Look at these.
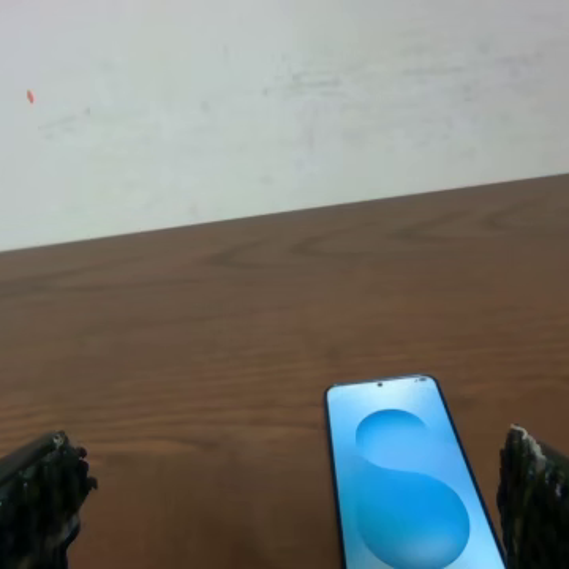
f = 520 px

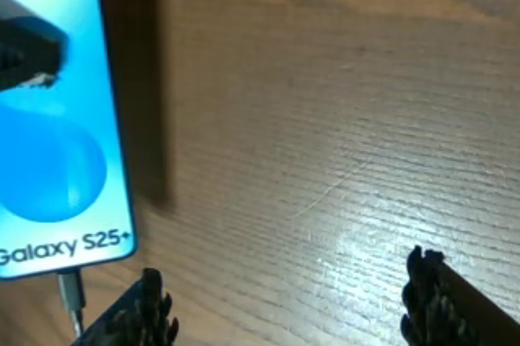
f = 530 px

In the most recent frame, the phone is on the left.
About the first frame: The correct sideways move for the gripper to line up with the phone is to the right.
